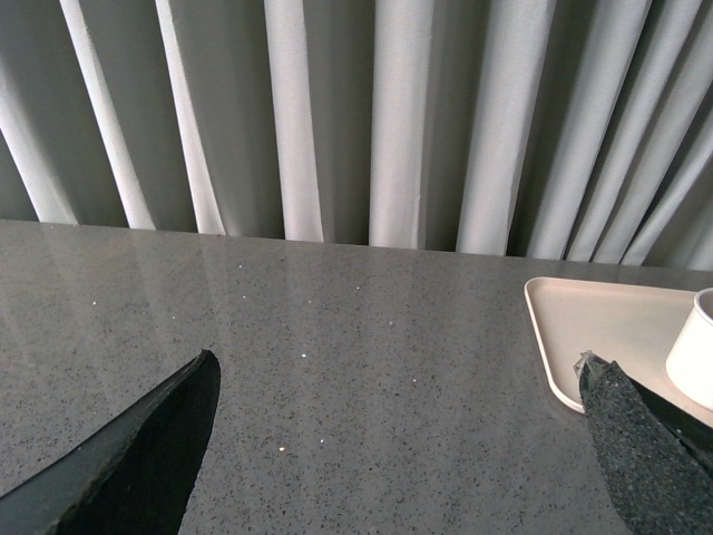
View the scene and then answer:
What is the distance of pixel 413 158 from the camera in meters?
0.578

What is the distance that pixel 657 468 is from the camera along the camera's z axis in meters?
0.076

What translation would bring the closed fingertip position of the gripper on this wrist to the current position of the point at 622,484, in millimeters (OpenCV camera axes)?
(42, 19, -17)

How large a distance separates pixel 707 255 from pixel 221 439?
2.176ft

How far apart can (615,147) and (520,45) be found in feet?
0.562

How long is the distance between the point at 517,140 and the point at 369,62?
0.693 ft

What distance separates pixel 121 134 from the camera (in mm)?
603

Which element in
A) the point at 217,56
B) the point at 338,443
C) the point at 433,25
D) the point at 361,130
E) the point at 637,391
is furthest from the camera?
the point at 361,130

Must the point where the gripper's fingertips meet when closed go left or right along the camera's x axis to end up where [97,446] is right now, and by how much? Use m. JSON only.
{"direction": "left", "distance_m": 0.049}

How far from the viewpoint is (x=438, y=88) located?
540 mm

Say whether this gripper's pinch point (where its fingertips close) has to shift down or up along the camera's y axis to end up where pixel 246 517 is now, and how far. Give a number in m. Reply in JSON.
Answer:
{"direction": "down", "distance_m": 0.151}

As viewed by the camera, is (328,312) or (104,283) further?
(104,283)

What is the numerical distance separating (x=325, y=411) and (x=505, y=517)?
164 millimetres

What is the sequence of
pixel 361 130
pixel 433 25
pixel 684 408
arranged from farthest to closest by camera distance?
1. pixel 361 130
2. pixel 433 25
3. pixel 684 408

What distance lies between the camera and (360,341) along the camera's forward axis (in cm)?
47.9

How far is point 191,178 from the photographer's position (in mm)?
637

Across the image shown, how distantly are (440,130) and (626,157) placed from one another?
22.7 cm

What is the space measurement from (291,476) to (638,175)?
0.534 metres

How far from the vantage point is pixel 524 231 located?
0.662 metres

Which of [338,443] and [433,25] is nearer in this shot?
[338,443]

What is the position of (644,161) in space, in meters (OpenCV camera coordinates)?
(0.353, -0.139, 0.538)

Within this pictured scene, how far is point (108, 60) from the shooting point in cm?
55.2

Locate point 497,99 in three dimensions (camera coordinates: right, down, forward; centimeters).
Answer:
(17.1, -21.1, 53.4)

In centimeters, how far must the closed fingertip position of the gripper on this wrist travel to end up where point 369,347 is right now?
37.3

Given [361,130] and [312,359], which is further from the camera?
[361,130]

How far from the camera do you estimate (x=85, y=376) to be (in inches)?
16.94

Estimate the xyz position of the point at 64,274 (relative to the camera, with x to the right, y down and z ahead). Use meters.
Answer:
(-0.389, 0.000, 0.589)
